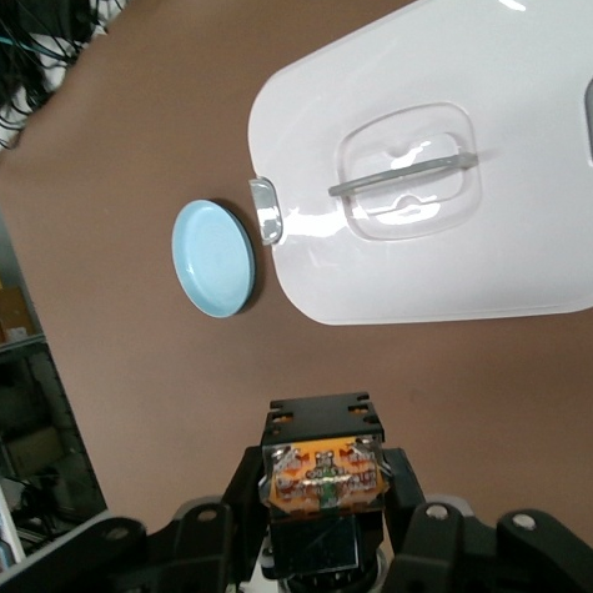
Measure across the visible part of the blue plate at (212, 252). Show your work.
Actual span ≈ 18.4 cm
Opposite edges: (213, 204), (213, 316)
Span in the image = 316 - 204 = 112 px
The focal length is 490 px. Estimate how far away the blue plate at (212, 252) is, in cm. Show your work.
Distance = focal length × actual span / span in the image = 490 × 18.4 / 112 = 80.5 cm
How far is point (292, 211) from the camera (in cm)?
45.6
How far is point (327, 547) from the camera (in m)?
0.133
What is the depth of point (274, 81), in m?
0.434
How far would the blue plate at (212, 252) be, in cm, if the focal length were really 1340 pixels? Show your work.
Distance = focal length × actual span / span in the image = 1340 × 18.4 / 112 = 220.1 cm
